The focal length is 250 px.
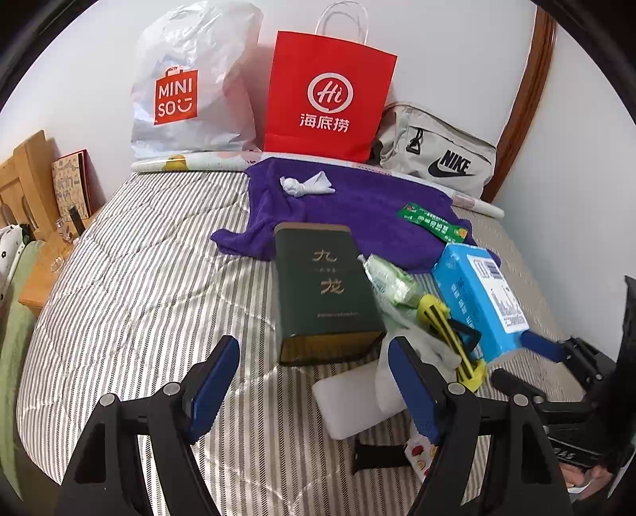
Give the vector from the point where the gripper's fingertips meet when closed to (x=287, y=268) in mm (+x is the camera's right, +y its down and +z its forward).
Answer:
(-21, -41, 64)

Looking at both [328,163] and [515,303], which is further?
[328,163]

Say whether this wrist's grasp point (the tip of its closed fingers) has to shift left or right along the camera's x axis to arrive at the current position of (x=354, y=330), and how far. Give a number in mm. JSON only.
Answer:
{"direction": "right", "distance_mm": 29}

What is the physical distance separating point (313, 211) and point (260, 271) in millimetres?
128

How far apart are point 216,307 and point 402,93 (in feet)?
2.06

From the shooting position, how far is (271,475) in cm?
13.9

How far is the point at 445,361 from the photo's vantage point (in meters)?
0.17

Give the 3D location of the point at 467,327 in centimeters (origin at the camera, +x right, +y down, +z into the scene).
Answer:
(14.5, 4.9, 19.5)

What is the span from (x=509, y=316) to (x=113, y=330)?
430mm

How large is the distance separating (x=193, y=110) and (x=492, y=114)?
799mm

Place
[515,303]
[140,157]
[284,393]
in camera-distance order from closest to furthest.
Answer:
[284,393] → [515,303] → [140,157]

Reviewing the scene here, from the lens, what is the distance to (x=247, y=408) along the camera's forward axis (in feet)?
0.57

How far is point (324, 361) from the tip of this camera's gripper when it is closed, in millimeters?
85

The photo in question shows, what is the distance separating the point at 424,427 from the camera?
6.6cm

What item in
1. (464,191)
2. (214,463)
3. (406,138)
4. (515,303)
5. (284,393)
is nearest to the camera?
(214,463)

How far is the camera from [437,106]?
478mm

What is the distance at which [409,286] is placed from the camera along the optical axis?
0.21 meters

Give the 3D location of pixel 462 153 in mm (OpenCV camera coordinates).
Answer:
(351, -291, 446)

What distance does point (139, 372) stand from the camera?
0.17 meters

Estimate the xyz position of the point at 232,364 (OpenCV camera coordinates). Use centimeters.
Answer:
(-3.7, 4.1, 10.3)

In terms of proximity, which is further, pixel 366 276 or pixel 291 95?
pixel 291 95

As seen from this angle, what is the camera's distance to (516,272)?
39.1 cm

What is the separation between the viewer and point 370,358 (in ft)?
0.73

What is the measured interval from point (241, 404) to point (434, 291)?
0.880 feet

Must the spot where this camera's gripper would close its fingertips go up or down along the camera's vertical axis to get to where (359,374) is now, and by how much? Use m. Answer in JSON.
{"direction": "down", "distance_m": 0.040}

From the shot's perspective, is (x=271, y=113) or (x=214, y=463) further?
(x=271, y=113)

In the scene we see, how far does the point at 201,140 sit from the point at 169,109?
0.09 meters
